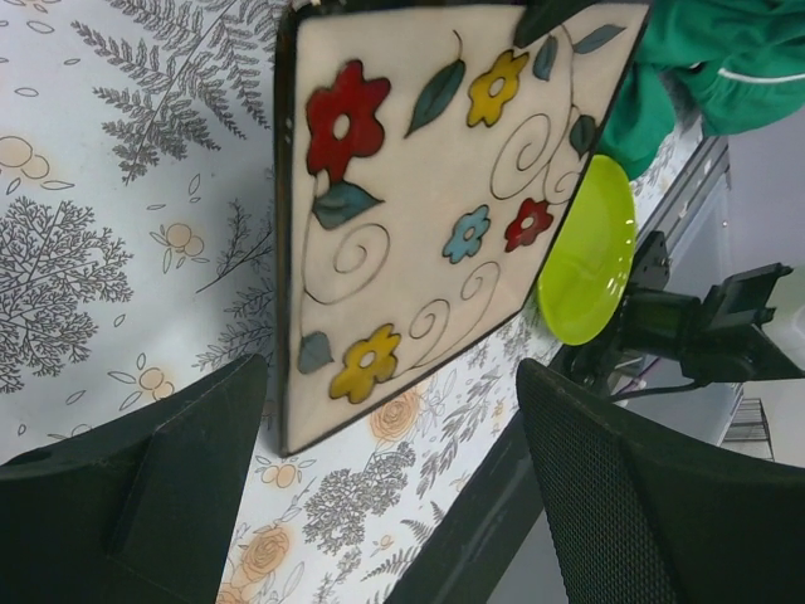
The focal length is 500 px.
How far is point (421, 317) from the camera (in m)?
0.258
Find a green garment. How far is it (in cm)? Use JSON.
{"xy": [736, 50], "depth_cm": 34.9}
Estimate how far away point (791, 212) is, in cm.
60.1
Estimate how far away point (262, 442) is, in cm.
24.7
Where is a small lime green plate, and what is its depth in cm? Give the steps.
Location: (582, 279)
Edge pixels: (557, 338), (628, 180)
Size in the image = sqrt((628 - 557)^2 + (338 - 180)^2) = 173 px
Real size ≈ 14.4 cm
Distance from the camera = focal length * real size / size in the image = 500 * 14.4 / 173 = 41.6 cm
